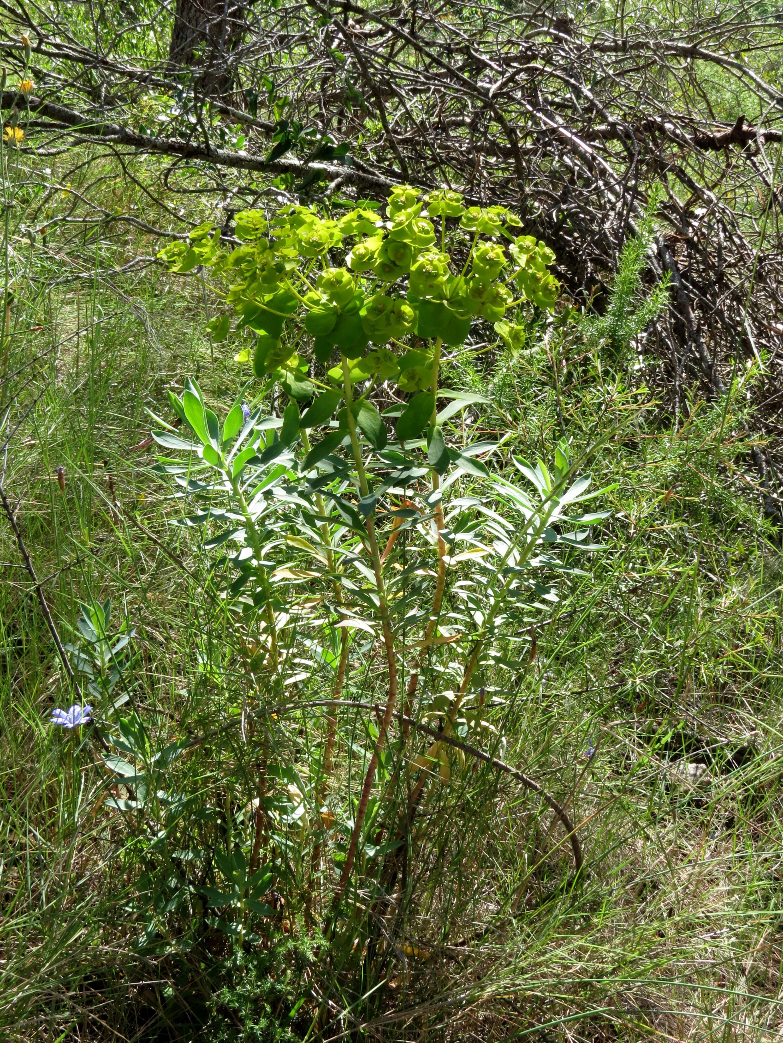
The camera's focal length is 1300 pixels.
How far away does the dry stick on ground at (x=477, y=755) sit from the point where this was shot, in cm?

81.8

